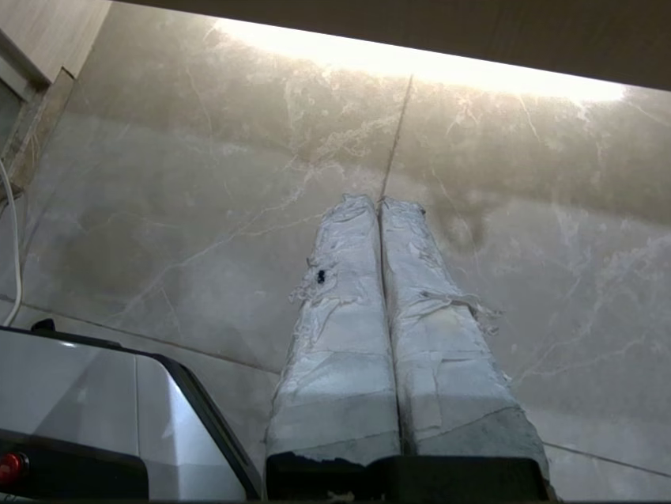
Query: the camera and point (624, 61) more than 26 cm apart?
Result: yes
